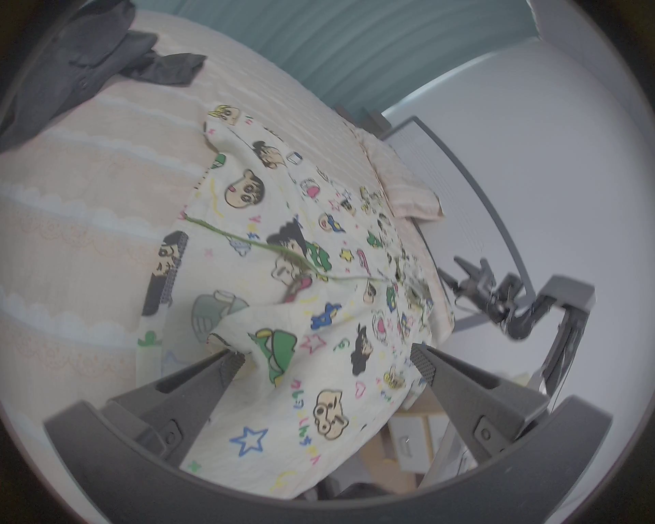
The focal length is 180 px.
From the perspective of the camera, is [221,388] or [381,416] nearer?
[221,388]

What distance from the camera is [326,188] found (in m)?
0.30

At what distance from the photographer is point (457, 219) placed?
0.81m

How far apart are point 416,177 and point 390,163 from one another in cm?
23.6

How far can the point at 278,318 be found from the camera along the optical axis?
14.1 cm

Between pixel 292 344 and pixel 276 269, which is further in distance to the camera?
pixel 276 269

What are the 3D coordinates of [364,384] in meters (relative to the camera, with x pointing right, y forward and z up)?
(0.046, 0.184, -0.148)

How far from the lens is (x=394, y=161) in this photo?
2.957 ft

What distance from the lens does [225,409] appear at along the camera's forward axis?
84 mm

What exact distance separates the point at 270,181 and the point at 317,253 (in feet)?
0.34

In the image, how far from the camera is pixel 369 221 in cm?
41.5

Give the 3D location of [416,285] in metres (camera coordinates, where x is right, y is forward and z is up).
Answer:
(0.260, 0.477, -0.067)

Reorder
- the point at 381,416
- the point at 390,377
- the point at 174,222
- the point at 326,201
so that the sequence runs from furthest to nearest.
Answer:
the point at 326,201 > the point at 390,377 > the point at 381,416 > the point at 174,222

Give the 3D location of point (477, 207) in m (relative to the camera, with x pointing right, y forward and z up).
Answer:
(0.801, 0.736, 0.289)

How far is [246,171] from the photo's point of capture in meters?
0.17

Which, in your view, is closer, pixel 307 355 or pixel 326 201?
pixel 307 355

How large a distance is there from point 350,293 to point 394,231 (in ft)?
1.12

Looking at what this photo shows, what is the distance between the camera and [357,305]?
236 millimetres

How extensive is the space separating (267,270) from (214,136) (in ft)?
0.53

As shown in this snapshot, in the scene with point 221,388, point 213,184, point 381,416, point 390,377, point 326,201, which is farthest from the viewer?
point 326,201

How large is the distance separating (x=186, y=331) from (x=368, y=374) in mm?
202

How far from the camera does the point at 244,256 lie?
0.478 feet

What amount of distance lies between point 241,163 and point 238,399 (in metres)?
0.22
